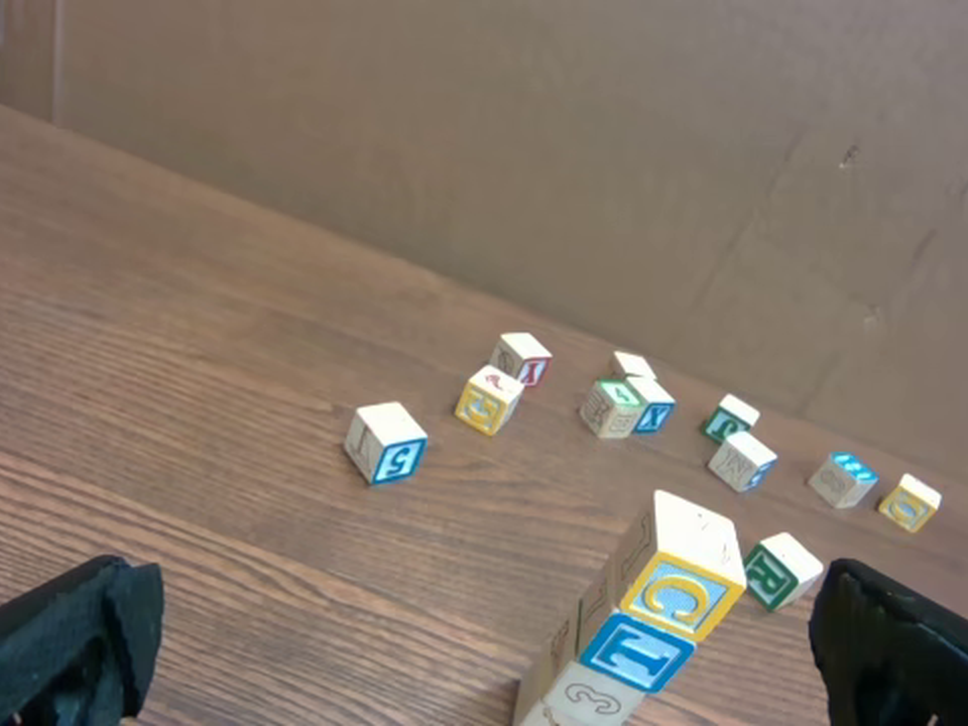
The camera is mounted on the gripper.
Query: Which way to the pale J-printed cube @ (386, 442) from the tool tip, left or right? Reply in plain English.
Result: For the pale J-printed cube @ (386, 442), it's left.
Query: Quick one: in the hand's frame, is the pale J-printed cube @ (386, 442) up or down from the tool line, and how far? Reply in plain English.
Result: Move 11.3 centimetres down.
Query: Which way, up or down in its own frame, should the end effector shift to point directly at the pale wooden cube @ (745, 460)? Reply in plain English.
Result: You'd move down.
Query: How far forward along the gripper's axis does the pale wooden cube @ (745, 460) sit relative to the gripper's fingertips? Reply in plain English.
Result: 32.3 centimetres in the pointing direction.
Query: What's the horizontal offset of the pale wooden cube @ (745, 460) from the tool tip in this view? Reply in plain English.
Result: That's 20.4 centimetres right.
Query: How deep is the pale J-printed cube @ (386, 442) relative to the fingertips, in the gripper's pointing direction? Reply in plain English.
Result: 21.5 centimetres in the pointing direction.
